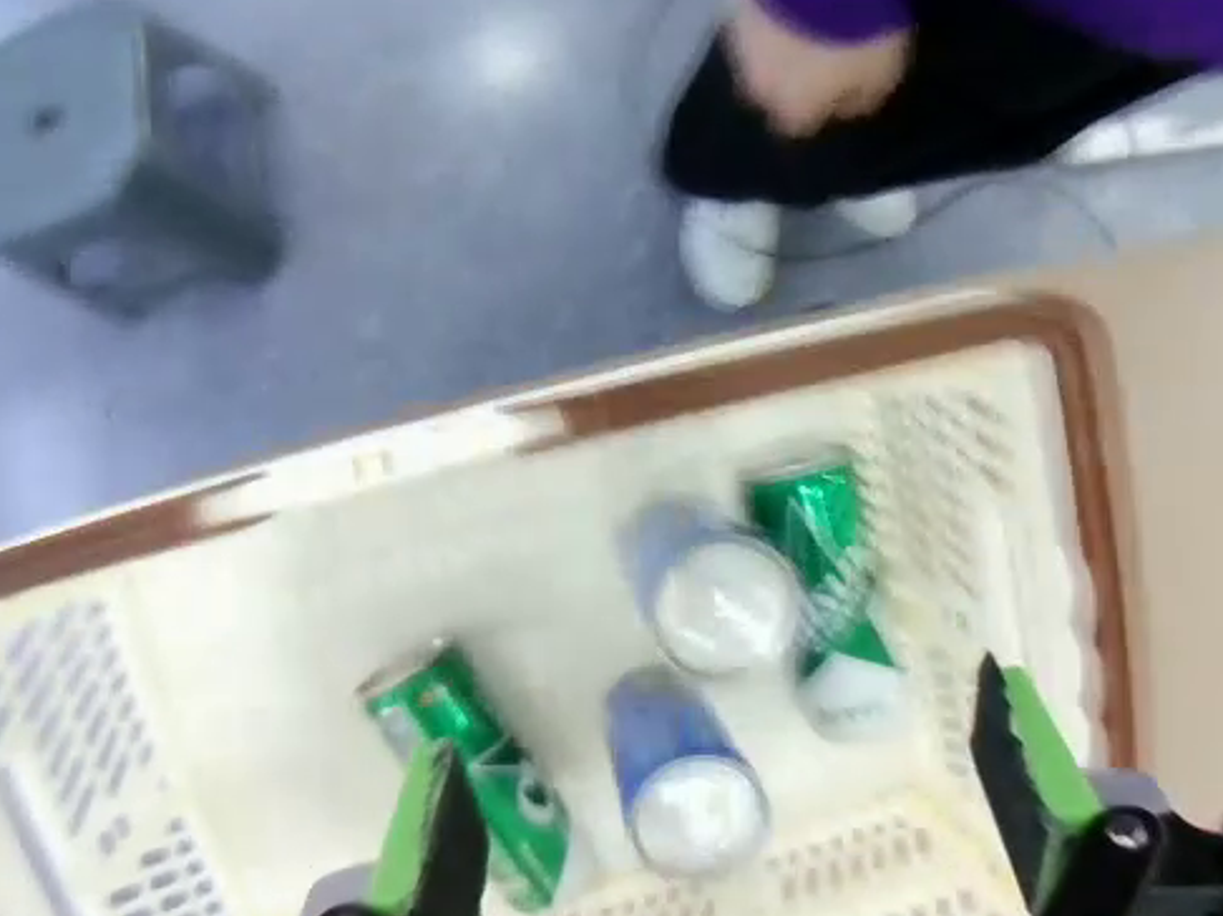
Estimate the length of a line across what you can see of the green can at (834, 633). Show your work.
True size ≈ 13.9 cm
Edge pixels: (792, 454), (859, 739)
Size in pixels = √((859 − 792)² + (739 − 454)²) = 293 px
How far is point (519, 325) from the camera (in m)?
1.304
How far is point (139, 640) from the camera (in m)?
0.387
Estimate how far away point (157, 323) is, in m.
1.224
